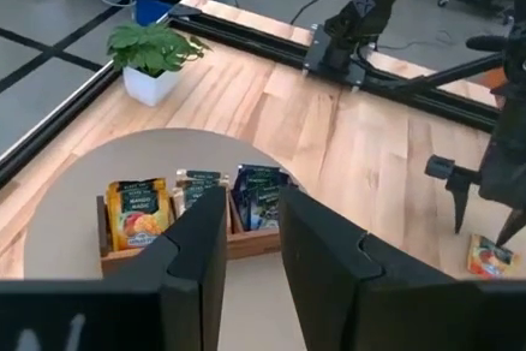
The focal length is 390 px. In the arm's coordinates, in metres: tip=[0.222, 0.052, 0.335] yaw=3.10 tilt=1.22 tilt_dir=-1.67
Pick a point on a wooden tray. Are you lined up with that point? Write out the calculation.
Wooden tray: at (252, 243)
Where the gripper would land, going straight down: below the image
Error right in the image ≈ 0.077 m
Error up in the image ≈ 0.201 m
Image right, in the arm's axes = (cos(yaw), sin(yaw)) = (cos(3.10), sin(3.10)) = (-0.999, 0.042)
Image up, in the arm's axes = (-sin(yaw), cos(yaw)) = (-0.042, -0.999)
Move = error right × image right + error up × image up = 0.077 × (-0.999, 0.042) + 0.201 × (-0.042, -0.999) = (-0.085, -0.198) m
Target = tip + move = (0.222, 0.052) + (-0.085, -0.198) = (0.137, -0.146) m
Length of the move = √((-0.085)² + (-0.198)²) = 0.215 m
Lined up (within 0.02 m)? 0.215 ≥ 0.02, so no
